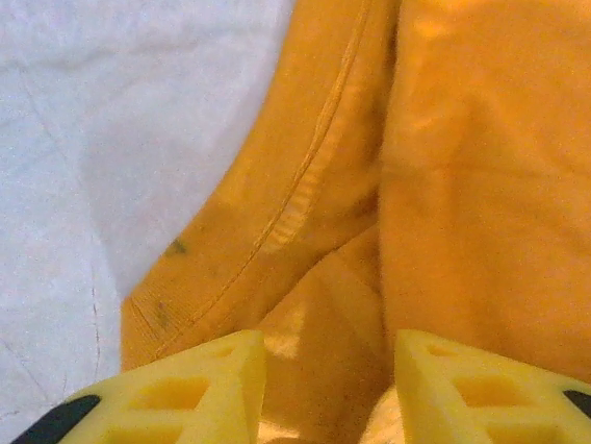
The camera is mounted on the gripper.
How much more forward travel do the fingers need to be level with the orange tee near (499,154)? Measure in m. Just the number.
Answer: 0.034
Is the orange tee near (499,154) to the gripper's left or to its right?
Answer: right
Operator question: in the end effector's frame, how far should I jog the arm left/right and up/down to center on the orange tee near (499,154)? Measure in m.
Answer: right by 0.045, then up by 0.035
